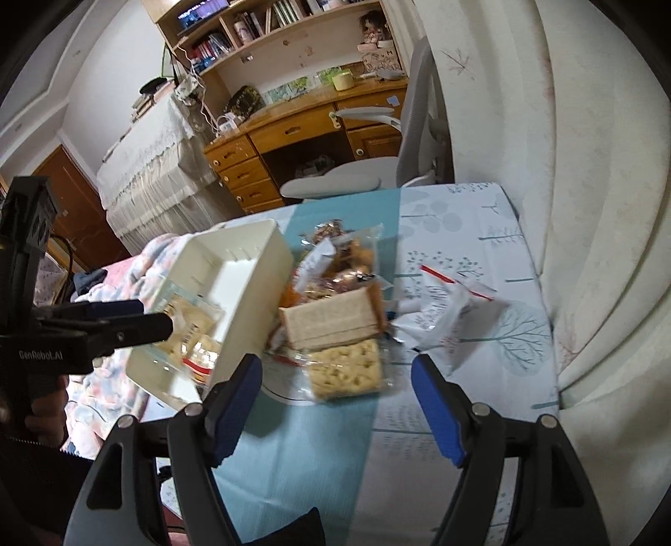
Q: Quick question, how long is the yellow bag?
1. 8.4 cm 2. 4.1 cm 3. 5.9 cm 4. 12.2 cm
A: 1. 8.4 cm
